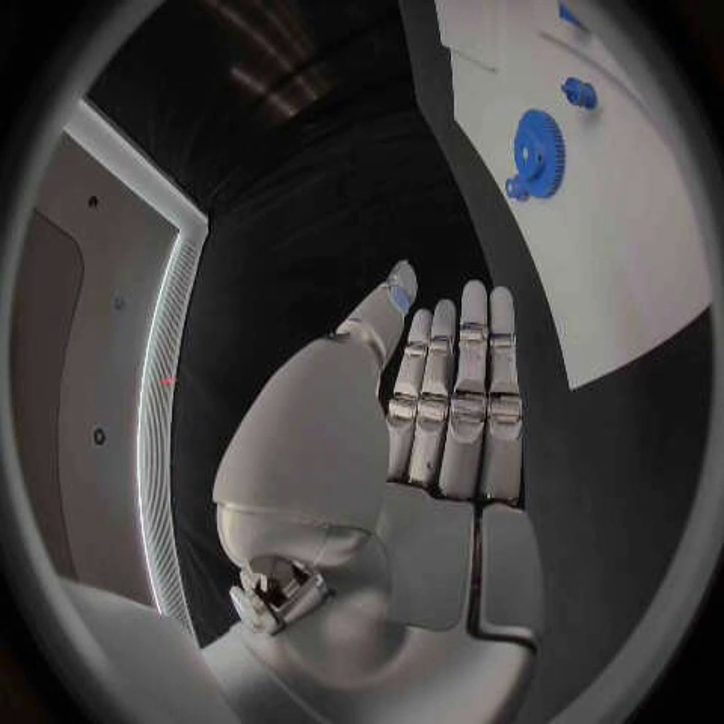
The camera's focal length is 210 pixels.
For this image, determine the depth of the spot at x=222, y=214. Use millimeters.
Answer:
1171 millimeters
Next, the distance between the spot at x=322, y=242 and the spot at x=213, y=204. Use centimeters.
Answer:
114.3 centimeters
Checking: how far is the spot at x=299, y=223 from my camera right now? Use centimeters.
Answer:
88.5 centimeters
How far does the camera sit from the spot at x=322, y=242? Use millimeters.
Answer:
825 millimeters
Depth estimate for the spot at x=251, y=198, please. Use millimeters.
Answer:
1068 millimeters
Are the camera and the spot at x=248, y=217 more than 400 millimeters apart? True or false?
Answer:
true
